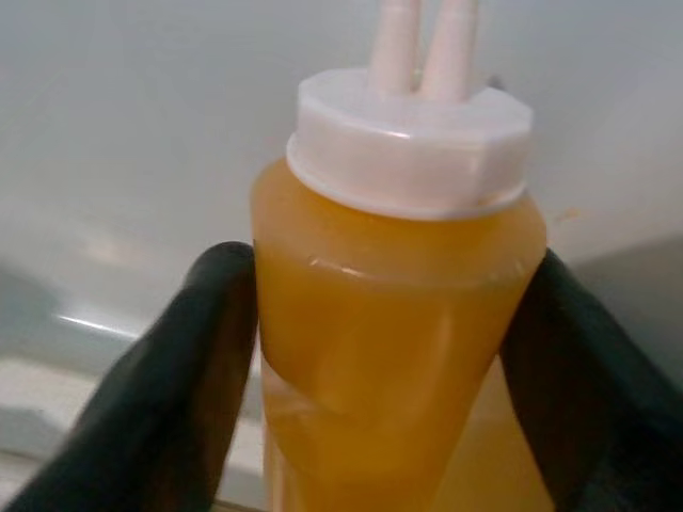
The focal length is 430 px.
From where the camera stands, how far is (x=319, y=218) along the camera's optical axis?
0.067m

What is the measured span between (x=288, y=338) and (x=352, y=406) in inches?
0.66

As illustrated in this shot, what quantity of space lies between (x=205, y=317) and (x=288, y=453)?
0.143ft

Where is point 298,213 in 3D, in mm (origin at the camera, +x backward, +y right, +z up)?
(-68, -7, 6)

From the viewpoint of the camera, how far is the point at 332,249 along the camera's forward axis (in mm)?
64

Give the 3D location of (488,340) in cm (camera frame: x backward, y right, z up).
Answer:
(-7.2, 2.5, -1.5)

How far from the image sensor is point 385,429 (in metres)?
0.078

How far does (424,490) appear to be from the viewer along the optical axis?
0.312ft

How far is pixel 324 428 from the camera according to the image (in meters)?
0.081

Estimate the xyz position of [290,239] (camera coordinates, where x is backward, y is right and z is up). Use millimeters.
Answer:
(-67, -8, 2)

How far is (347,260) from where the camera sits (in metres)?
0.062

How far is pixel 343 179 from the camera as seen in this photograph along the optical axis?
65 mm

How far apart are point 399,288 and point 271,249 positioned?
0.070ft

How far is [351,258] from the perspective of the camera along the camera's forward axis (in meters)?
0.063

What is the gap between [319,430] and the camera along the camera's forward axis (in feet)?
0.268
